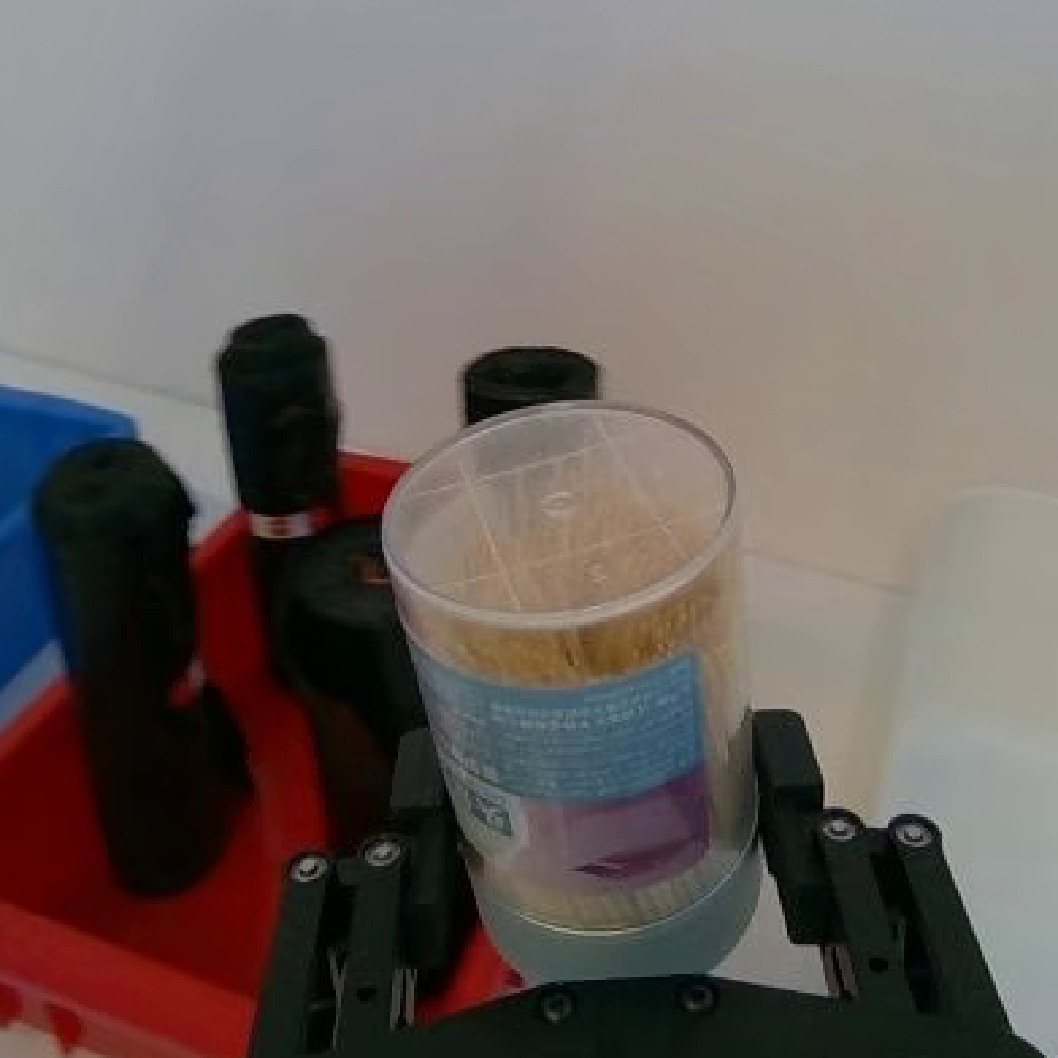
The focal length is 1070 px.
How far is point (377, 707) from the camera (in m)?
0.265
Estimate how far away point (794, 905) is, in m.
0.135
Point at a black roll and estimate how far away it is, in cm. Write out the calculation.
Location: (112, 510)
Opposite edges: (71, 681), (193, 655)
Span in pixels = sqrt((193 - 71)**2 + (681 - 655)**2) = 125 px
Real span ~ 3.4 cm
Distance from the camera = focal length * real span / span in pixels = 1070 * 3.4 / 125 = 29.1 cm
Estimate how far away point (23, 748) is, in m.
0.332
